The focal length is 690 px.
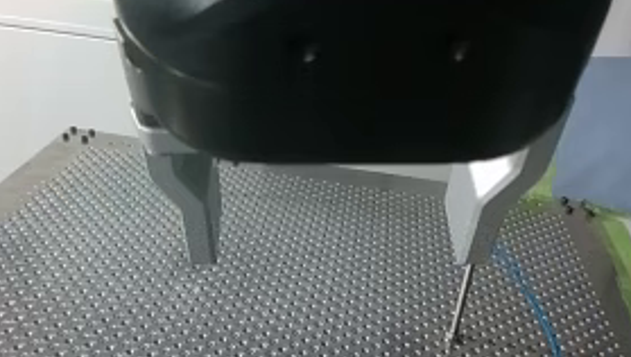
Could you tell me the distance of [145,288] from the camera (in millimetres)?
727

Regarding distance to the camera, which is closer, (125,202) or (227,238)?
(227,238)

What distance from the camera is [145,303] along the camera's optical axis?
2.303ft

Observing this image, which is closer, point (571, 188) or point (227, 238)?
point (227, 238)

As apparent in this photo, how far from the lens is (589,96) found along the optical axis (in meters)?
1.361

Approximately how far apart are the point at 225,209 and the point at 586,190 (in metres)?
0.627

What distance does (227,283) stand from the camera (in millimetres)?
755

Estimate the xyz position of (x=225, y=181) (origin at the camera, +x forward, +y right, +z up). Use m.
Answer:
(0.987, -0.131, -0.005)

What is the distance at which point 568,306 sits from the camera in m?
0.792

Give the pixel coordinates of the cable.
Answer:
(557, 355)

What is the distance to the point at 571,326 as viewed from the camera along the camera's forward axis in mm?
754

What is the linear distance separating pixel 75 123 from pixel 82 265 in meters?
0.953

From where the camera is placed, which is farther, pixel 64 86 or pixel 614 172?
pixel 64 86

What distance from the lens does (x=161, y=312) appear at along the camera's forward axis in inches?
27.23

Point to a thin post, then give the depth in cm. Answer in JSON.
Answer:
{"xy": [462, 301], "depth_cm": 69.2}

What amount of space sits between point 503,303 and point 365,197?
0.914 feet

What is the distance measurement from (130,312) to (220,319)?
0.092m

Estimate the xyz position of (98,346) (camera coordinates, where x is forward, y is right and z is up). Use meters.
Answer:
(0.631, -0.205, -0.159)

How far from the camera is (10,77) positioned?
159.7cm
